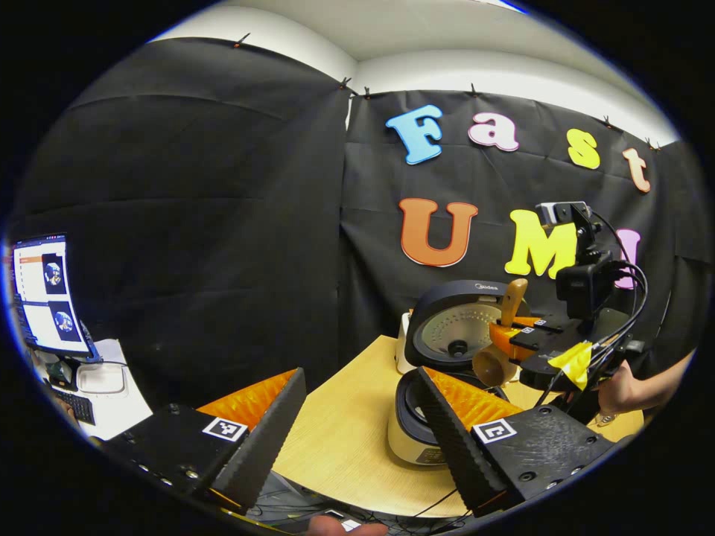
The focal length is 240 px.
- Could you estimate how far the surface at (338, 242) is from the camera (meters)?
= 1.023
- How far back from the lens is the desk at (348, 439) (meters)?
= 0.338
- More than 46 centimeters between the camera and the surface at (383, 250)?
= Yes
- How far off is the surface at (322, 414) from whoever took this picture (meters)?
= 0.407
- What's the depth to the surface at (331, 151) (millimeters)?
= 890
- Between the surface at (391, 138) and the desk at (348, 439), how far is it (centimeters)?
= 120.7
